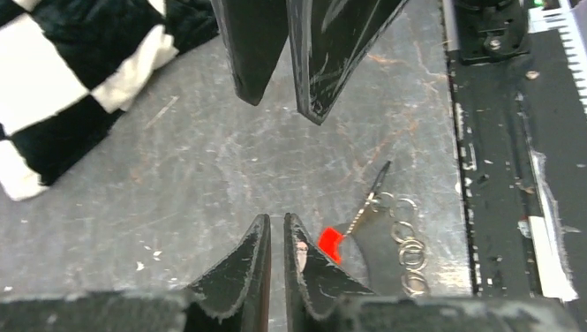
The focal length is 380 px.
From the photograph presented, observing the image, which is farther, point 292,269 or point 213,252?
point 213,252

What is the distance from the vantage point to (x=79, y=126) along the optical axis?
1.697 ft

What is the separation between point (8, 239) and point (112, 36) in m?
0.323

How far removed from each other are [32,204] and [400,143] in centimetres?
52.1

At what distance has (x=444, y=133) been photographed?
406 millimetres

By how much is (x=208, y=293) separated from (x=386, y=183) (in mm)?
341

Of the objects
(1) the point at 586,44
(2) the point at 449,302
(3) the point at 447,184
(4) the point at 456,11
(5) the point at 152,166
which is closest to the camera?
(2) the point at 449,302

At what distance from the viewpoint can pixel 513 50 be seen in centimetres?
42.2

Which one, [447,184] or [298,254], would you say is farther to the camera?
[447,184]

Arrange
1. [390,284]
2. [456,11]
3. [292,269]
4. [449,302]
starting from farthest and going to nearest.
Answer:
[456,11] → [390,284] → [292,269] → [449,302]

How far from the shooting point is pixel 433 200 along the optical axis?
1.227 feet

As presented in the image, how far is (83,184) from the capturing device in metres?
0.532

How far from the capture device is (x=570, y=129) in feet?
1.203

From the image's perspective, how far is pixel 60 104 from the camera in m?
0.483

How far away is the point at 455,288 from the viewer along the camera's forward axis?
1.086 feet

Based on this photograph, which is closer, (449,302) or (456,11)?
(449,302)

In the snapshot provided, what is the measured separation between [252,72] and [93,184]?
0.430 meters

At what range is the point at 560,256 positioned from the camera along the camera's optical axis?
318 millimetres

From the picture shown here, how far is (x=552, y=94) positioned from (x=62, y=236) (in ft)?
1.976

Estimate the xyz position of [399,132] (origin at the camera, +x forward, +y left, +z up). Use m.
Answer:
(0.423, -0.116, 0.036)

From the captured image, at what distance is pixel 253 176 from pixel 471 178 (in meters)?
0.233

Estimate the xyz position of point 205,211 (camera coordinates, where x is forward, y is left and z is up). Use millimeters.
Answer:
(447, 105, -54)

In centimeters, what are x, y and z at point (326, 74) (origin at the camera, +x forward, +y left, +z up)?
(15.3, -1.3, 3.6)
